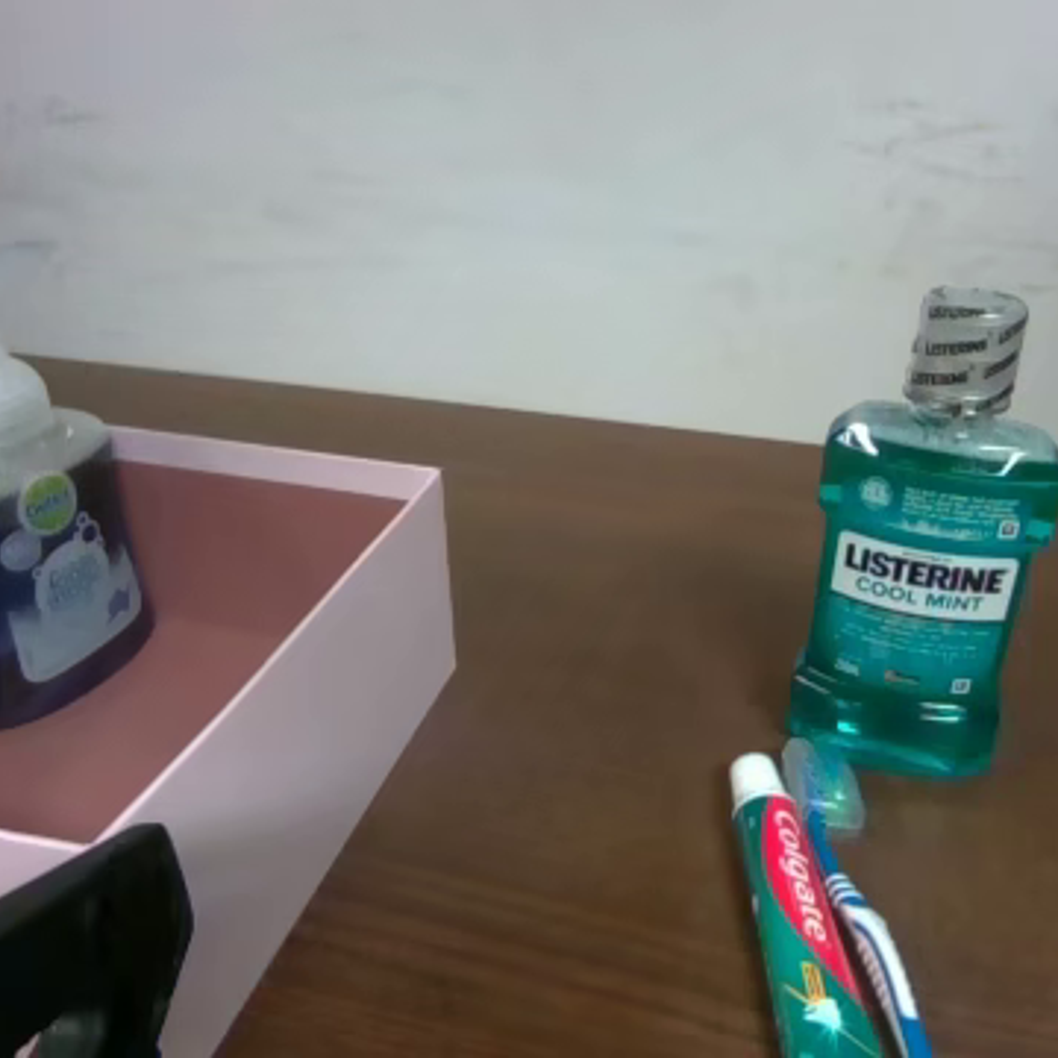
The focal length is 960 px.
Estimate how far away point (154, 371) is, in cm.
70.4
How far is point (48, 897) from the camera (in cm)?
7.6
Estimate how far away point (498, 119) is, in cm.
57.1
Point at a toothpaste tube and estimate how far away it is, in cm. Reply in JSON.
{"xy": [803, 953], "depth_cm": 26.6}
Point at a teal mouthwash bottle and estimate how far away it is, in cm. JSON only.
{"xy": [947, 474], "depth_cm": 29.7}
